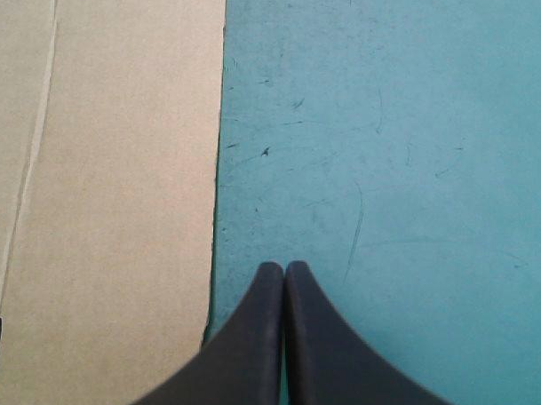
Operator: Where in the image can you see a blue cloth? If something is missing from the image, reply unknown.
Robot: unknown
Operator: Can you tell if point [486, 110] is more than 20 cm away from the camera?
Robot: yes
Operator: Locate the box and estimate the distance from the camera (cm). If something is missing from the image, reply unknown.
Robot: [107, 209], 23.0 cm
